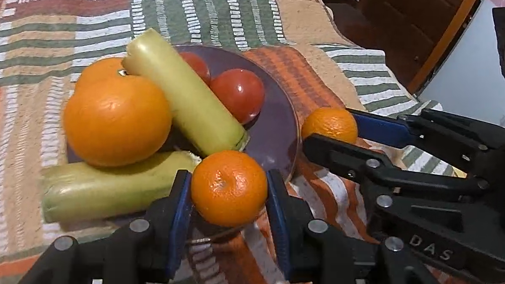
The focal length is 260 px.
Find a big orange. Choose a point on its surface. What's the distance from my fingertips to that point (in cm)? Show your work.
Where the fingertips would meet: pixel (229, 179), depth ~ 13.1 cm
Big orange: pixel (228, 186), depth ~ 10.2 cm
Forward = object depth - fingertip depth = 10.2 - 13.1 = -2.9 cm
Right of the fingertips ~ -0.1 cm
Down from the fingertips ~ -0.4 cm
Straight-line distance = sqrt(forward**2 + right**2 + down**2) = sqrt((-2.9)**2 + (-0.1)**2 + (-0.4)**2) = 2.9 cm
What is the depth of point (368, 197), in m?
0.10
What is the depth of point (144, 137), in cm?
13.1
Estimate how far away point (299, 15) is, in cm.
40.2
